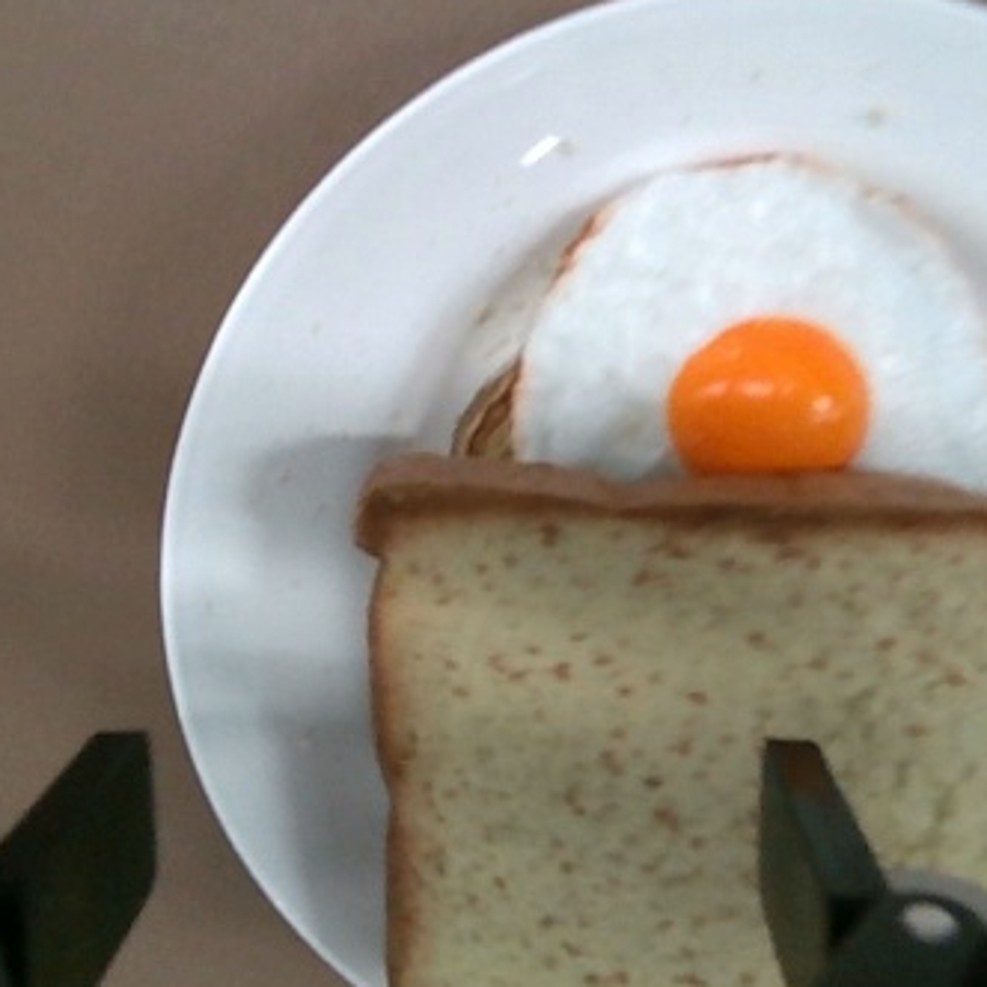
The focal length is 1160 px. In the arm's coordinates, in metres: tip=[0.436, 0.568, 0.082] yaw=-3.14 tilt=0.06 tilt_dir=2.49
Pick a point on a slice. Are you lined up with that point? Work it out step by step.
Slice: pixel (590, 649)
Spot straight below the gripper: (467, 683)
Offset right in the picture ≈ 0.021 m
Offset up in the picture ≈ 0.006 m
Picture right, in the arm's axes = (cos(yaw), sin(yaw)) = (cos(-3.14), sin(-3.14)) = (-1.000, -0.002)
Picture up, in the arm's axes = (-sin(yaw), cos(yaw)) = (0.002, -1.000)
Move = offset right * picture right + offset up * picture up = 0.021 * (-1.000, -0.002) + 0.006 * (0.002, -1.000) = (-0.021, -0.006) m
Goal = tip + move = (0.436, 0.568) + (-0.021, -0.006) = (0.415, 0.562) m
Distance to move = sqrt((-0.021)^2 + (-0.006)^2) = 0.022 m
Lined up (within 0.02 m)? 0.022 >= 0.02, so no
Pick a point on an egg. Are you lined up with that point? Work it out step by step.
Egg: pixel (750, 316)
Spot straight below the gripper: (467, 683)
Offset right in the picture ≈ 0.054 m
Offset up in the picture ≈ 0.059 m
Picture right, in the arm's axes = (cos(yaw), sin(yaw)) = (cos(-3.14), sin(-3.14)) = (-1.000, -0.002)
Picture up, in the arm's axes = (-sin(yaw), cos(yaw)) = (0.002, -1.000)
Move = offset right * picture right + offset up * picture up = 0.054 * (-1.000, -0.002) + 0.059 * (0.002, -1.000) = (-0.054, -0.059) m
Goal = tip + move = (0.436, 0.568) + (-0.054, -0.059) = (0.382, 0.509) m
Distance to move = sqrt((-0.054)^2 + (-0.059)^2) = 0.080 m
Lined up (within 0.02 m)? 0.080 >= 0.02, so no
